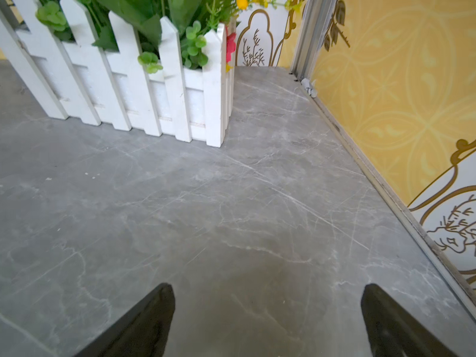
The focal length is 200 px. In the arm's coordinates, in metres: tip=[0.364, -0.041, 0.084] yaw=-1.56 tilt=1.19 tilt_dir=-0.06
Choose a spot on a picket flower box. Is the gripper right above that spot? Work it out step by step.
Picket flower box: pixel (128, 92)
Where the gripper would land: (245, 323)
Offset right in the image ≈ -0.149 m
Offset up in the image ≈ 0.187 m
Image right, in the arm's axes = (cos(yaw), sin(yaw)) = (cos(-1.56), sin(-1.56)) = (0.011, -1.000)
Image up, in the arm's axes = (-sin(yaw), cos(yaw)) = (1.000, 0.011)
Move = offset right × image right + offset up × image up = -0.149 × (0.011, -1.000) + 0.187 × (1.000, 0.011) = (0.185, 0.151) m
New position = tip + move = (0.364, -0.041) + (0.185, 0.151) = (0.549, 0.110) m
Distance to move = √(0.185² + 0.151²) = 0.239 m
Lined up (within 0.02 m)? 0.239 ≥ 0.02, so no
